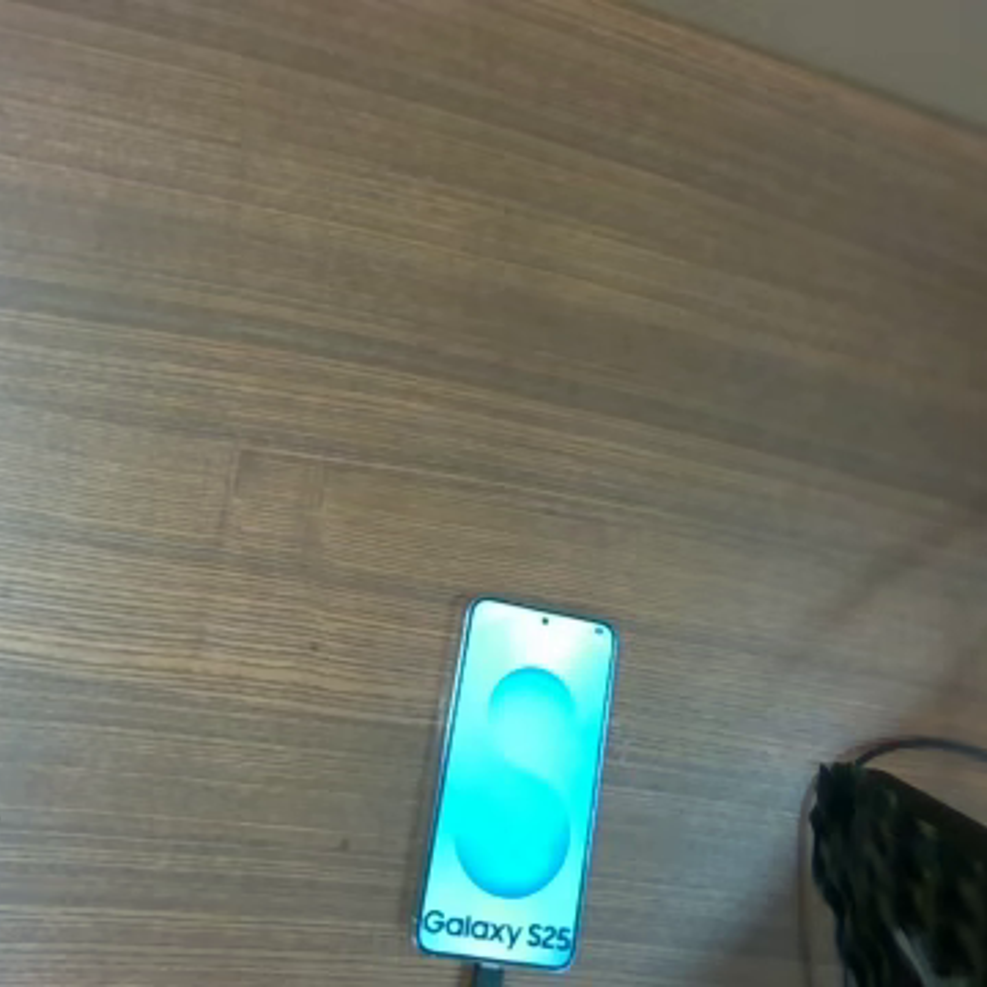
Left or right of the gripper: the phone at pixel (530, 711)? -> right
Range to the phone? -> 15.0 inches
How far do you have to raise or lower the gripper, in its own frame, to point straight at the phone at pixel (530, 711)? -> down by 7.0 inches
